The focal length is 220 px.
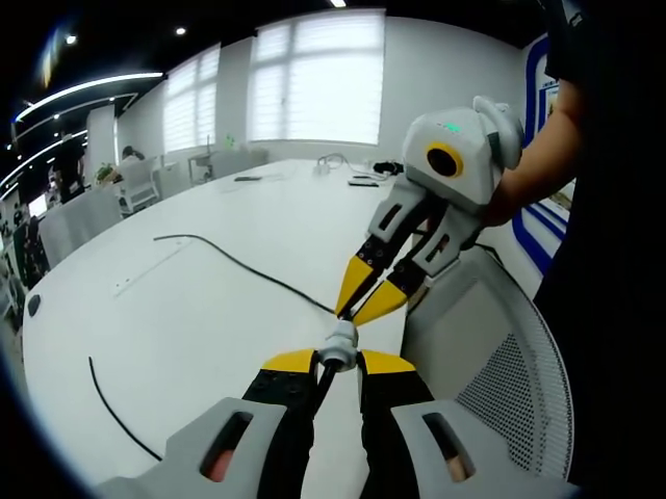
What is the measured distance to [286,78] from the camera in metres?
2.08

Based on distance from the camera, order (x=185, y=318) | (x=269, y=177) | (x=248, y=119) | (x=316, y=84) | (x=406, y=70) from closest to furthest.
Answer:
(x=185, y=318) → (x=269, y=177) → (x=406, y=70) → (x=316, y=84) → (x=248, y=119)

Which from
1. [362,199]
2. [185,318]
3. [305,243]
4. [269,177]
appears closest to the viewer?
[185,318]

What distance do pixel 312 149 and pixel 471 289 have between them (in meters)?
2.54

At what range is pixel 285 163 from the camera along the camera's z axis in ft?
5.80

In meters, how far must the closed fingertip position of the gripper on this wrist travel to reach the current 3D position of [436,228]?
0.12

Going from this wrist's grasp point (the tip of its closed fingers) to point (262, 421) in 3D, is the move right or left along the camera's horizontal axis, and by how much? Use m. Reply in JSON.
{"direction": "left", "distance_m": 0.026}

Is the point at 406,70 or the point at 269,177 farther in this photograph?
the point at 406,70

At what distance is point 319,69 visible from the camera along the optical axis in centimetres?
192.3

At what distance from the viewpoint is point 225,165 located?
4.922ft

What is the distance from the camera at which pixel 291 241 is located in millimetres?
565

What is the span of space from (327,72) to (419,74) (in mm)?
1049

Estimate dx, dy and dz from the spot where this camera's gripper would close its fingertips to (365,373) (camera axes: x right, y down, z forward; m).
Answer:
(0.009, -0.006, -0.032)

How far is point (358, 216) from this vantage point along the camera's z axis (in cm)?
73.9

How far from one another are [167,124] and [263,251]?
16.040 ft

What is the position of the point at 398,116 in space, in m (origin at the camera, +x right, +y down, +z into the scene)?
(0.644, -1.405, 1.919)

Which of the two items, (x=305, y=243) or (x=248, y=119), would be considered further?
(x=248, y=119)

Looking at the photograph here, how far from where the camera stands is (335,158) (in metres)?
2.21

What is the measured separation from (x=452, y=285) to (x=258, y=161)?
2912 millimetres

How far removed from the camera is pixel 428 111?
5.811ft

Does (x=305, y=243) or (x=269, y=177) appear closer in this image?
(x=305, y=243)

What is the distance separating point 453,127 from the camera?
0.11m

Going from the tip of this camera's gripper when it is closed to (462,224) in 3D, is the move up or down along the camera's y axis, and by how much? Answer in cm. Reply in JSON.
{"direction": "up", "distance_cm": 8.0}

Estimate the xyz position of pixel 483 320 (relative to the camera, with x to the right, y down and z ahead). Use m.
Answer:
(0.178, 0.083, 0.214)

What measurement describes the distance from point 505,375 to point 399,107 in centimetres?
241.5

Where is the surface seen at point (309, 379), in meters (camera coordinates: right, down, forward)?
(-0.011, 0.052, 0.078)

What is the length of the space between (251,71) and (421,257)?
3429 millimetres
